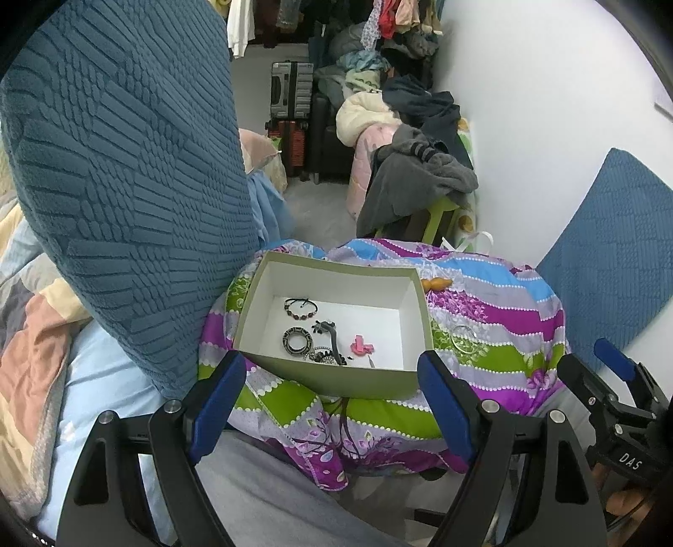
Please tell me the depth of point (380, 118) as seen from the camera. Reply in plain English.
Roughly 40.9 inches.
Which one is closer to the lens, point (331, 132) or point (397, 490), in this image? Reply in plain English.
Closer: point (397, 490)
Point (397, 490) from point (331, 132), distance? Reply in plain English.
I'd say 68.5 inches.
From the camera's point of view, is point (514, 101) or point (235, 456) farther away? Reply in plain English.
It would be point (514, 101).
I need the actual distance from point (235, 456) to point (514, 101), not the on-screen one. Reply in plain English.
It comes to 49.0 inches.
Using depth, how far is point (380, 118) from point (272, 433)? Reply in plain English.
roughly 50.0 inches
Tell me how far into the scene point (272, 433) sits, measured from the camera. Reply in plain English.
Point (272, 433) sits about 9.9 inches away.
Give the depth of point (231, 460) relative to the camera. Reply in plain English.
Looks like 8.7 inches.
